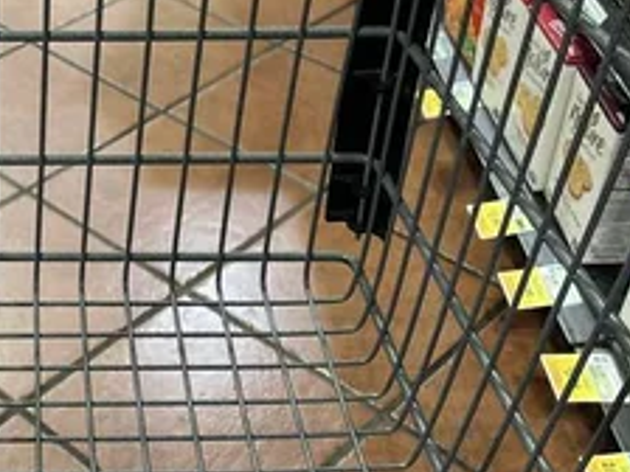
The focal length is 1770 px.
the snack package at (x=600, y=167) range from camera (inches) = 56
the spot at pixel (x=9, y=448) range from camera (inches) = 56
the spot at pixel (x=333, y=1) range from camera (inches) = 83
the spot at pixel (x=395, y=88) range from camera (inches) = 48
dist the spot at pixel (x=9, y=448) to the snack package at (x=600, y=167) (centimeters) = 53
